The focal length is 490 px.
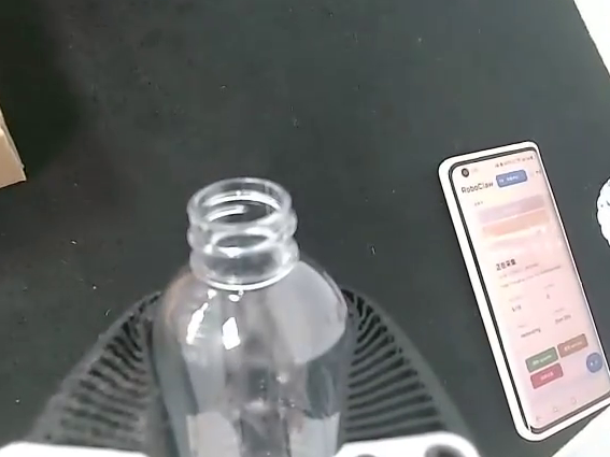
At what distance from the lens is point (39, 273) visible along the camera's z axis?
20.2cm

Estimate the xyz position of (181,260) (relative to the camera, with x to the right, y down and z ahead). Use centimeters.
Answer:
(-5.7, 1.5, 22.2)

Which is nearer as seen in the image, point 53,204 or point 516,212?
point 53,204

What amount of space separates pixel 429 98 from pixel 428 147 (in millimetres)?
30

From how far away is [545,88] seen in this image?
0.321m

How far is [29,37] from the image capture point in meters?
0.216

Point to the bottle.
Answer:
(247,338)

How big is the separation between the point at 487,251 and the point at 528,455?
0.361 ft

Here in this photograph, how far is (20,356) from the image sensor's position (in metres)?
0.194

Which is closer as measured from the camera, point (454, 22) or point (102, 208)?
point (102, 208)

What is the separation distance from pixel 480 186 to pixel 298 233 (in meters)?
0.114

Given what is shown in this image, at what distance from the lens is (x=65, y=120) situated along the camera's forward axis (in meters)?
0.215

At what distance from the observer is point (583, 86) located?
1.104 feet

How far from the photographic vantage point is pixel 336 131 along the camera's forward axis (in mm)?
260

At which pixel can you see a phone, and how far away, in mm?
(526, 294), 282 mm

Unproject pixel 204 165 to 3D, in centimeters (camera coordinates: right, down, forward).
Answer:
(-4.8, -3.1, 23.3)

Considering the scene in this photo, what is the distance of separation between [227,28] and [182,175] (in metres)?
0.082

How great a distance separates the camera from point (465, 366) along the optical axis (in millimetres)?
261
